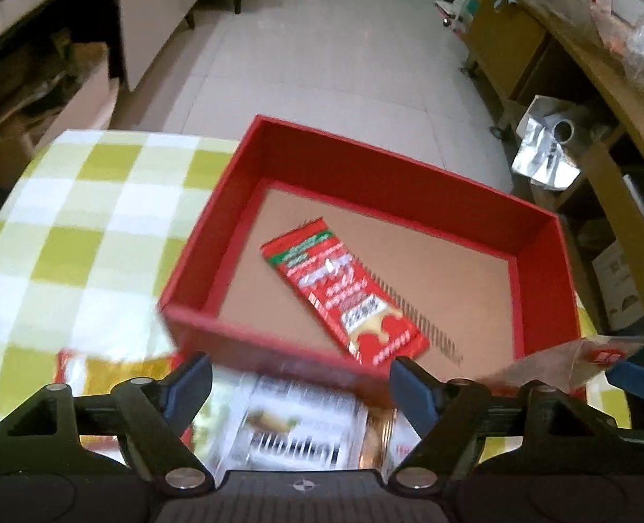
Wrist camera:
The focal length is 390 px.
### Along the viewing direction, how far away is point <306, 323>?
11.0 inches

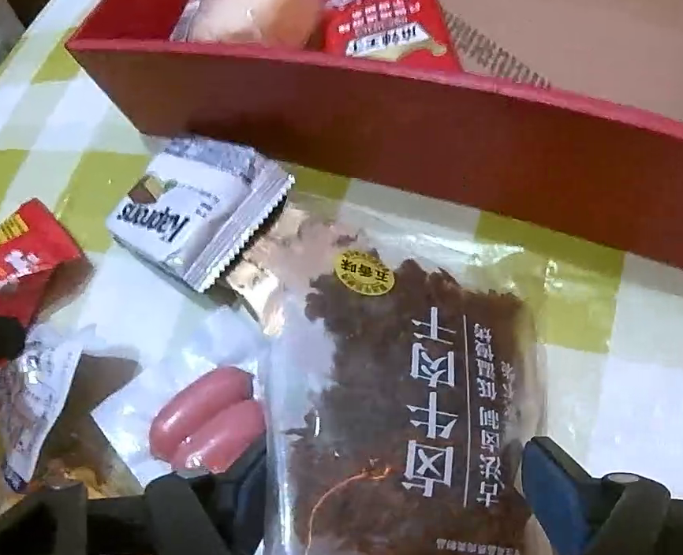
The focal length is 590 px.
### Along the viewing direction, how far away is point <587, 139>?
5.8 inches

